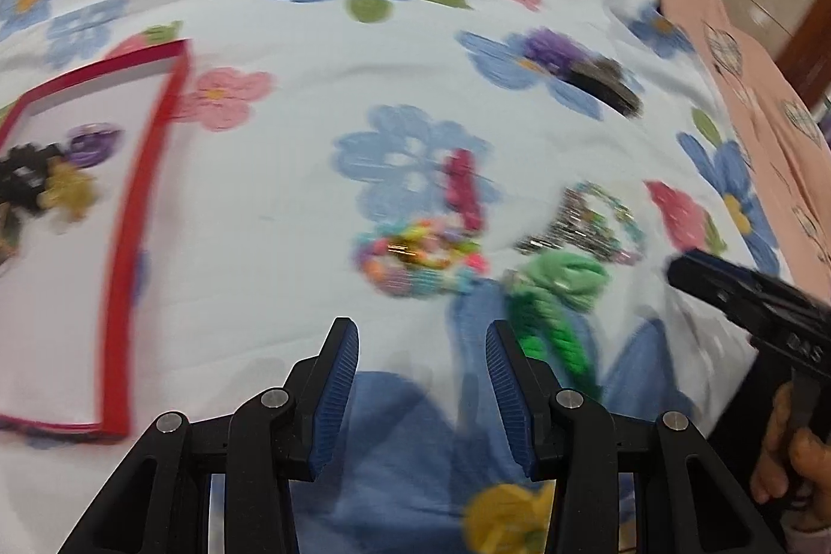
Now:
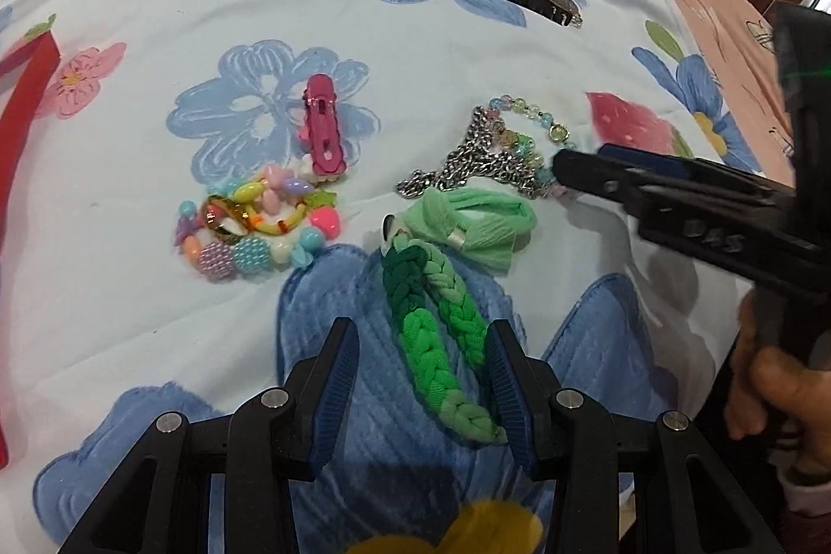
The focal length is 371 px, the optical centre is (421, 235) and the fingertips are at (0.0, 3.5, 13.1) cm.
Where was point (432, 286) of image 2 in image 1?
[541, 317]
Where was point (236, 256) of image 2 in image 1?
[415, 279]
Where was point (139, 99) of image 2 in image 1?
[297, 132]
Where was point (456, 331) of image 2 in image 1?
[558, 348]
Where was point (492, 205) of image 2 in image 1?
[582, 265]
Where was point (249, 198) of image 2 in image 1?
[415, 238]
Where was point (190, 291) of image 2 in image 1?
[373, 303]
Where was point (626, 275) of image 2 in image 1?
[663, 320]
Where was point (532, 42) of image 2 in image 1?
[605, 135]
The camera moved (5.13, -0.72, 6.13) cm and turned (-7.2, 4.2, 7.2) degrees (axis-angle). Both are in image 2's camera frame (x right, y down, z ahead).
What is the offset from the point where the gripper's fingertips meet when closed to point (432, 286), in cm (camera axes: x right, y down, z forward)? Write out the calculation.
In image 1: (541, 317)
Lens distortion: too large to triangulate
Depth: about 12.7 cm
Right of the camera = (x - centre x) * depth / focal length = (432 - 421) * 12.7 / 371 = 0.4 cm
Down from the camera = (y - centre y) * depth / focal length = (286 - 235) * 12.7 / 371 = 1.7 cm
Offset = (right, down, depth) - fingertips = (0.4, 1.7, 12.7) - (0.0, 3.5, 13.1) = (0.4, -1.8, -0.4) cm
Is that point where the fingertips would close? maybe
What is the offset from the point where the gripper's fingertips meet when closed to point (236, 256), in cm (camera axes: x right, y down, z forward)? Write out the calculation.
In image 1: (415, 279)
Lens distortion: too large to triangulate
Depth: about 12.3 cm
Right of the camera: about -6.7 cm
Down from the camera: about 0.8 cm
Offset = (right, down, depth) - fingertips = (-6.7, 0.8, 12.3) - (0.0, 3.5, 13.1) = (-6.7, -2.7, -0.8) cm
Is that point where the fingertips would close? no
